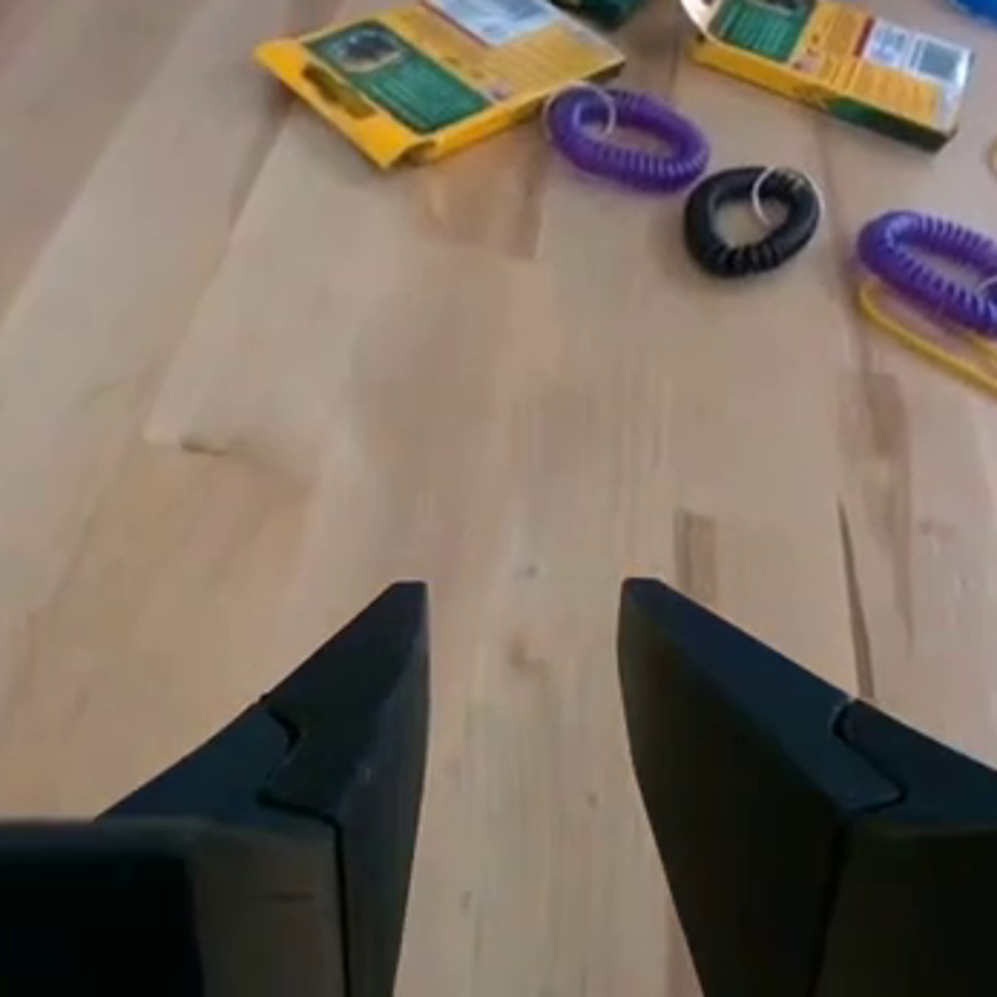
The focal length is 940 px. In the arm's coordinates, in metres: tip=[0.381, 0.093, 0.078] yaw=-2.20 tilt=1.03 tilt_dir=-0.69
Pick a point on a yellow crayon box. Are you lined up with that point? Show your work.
Yellow crayon box: pixel (423, 76)
Going straight down, the gripper lands at: (468, 861)
Offset right in the picture ≈ -0.015 m
Offset up in the picture ≈ 0.246 m
Picture right, in the arm's axes = (cos(yaw), sin(yaw)) = (cos(-2.20), sin(-2.20)) = (-0.589, -0.808)
Picture up, in the arm's axes = (-sin(yaw), cos(yaw)) = (0.808, -0.589)
Move = offset right · picture right + offset up · picture up = -0.015 · (-0.589, -0.808) + 0.246 · (0.808, -0.589) = (0.208, -0.133) m
Goal = tip + move = (0.381, 0.093) + (0.208, -0.133) = (0.589, -0.040) m
Distance to move = √(0.208² + (-0.133)²) = 0.247 m
Lined up (within 0.02 m)? 0.247 ≥ 0.02, so no
